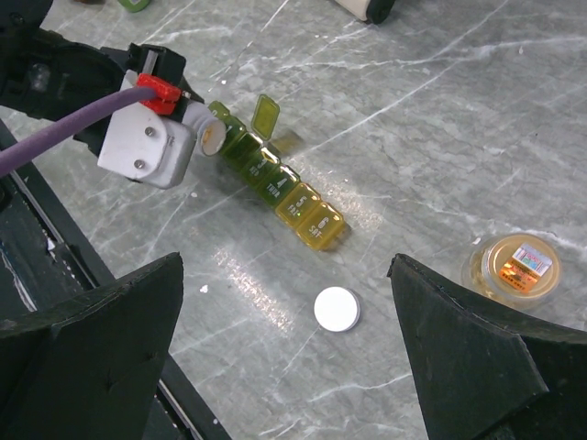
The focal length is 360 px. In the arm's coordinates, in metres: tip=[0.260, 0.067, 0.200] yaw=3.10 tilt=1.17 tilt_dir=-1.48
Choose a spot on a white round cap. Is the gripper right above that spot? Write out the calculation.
White round cap: at (337, 309)
Spot straight below the gripper: (360, 293)
Error right in the picture ≈ -0.019 m
Error up in the picture ≈ -0.014 m
Picture right, in the arm's axes = (cos(yaw), sin(yaw)) = (cos(3.10), sin(3.10)) = (-0.999, 0.042)
Picture up, in the arm's axes = (-sin(yaw), cos(yaw)) = (-0.042, -0.999)
Move = error right * picture right + error up * picture up = -0.019 * (-0.999, 0.042) + (-0.014) * (-0.042, -0.999) = (0.020, 0.013) m
Target = tip + move = (0.260, 0.067) + (0.020, 0.013) = (0.280, 0.080) m
Length of the move = sqrt(0.020^2 + 0.013^2) = 0.024 m
Lined up (within 0.02 m)? 0.024 >= 0.02, so no
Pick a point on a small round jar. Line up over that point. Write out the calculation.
Small round jar: at (490, 257)
Spot straight below the gripper: (360, 293)
Error right in the picture ≈ 0.094 m
Error up in the picture ≈ 0.014 m
Picture right, in the arm's axes = (cos(yaw), sin(yaw)) = (cos(3.10), sin(3.10)) = (-0.999, 0.042)
Picture up, in the arm's axes = (-sin(yaw), cos(yaw)) = (-0.042, -0.999)
Move = error right * picture right + error up * picture up = 0.094 * (-0.999, 0.042) + 0.014 * (-0.042, -0.999) = (-0.094, -0.010) m
Target = tip + move = (0.260, 0.067) + (-0.094, -0.010) = (0.166, 0.057) m
Length of the move = sqrt((-0.094)^2 + (-0.010)^2) = 0.095 m
Already lined up (within 0.02 m)? 0.095 >= 0.02, so no
